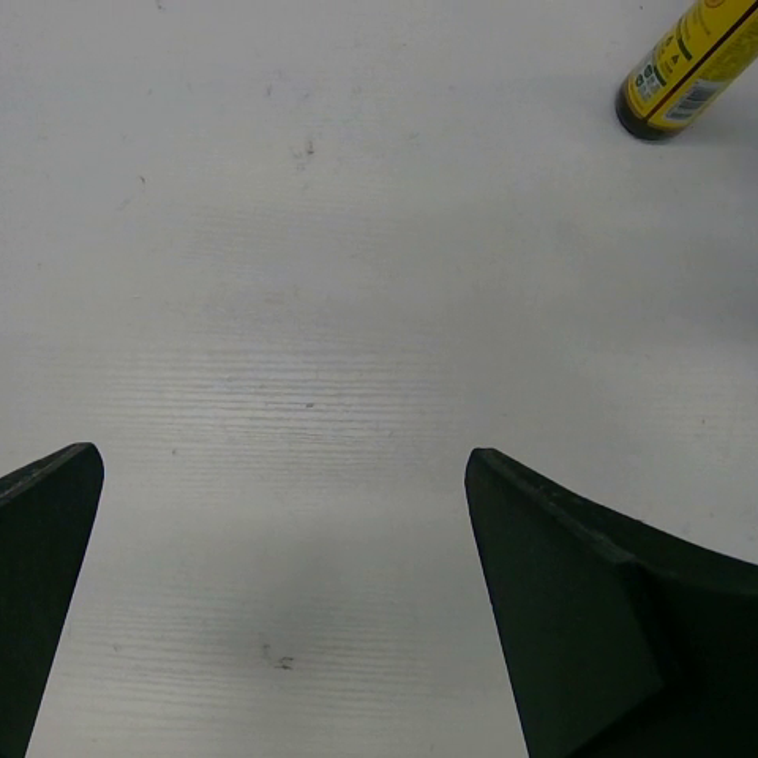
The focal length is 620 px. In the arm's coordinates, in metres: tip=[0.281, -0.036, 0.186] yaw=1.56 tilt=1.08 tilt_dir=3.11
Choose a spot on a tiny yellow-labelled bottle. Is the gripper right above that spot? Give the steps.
Tiny yellow-labelled bottle: pixel (720, 35)
Where the gripper would land: (281, 487)
Offset right in the picture ≈ 0.197 m
Offset up in the picture ≈ 0.202 m
Picture right, in the arm's axes = (cos(yaw), sin(yaw)) = (cos(1.56), sin(1.56)) = (0.011, 1.000)
Picture up, in the arm's axes = (-sin(yaw), cos(yaw)) = (-1.000, 0.011)
Move = offset right * picture right + offset up * picture up = 0.197 * (0.011, 1.000) + 0.202 * (-1.000, 0.011) = (-0.200, 0.199) m
Goal = tip + move = (0.281, -0.036) + (-0.200, 0.199) = (0.081, 0.163) m
Distance to move = sqrt((-0.200)^2 + 0.199^2) = 0.282 m
Lined up (within 0.02 m)? 0.282 >= 0.02, so no
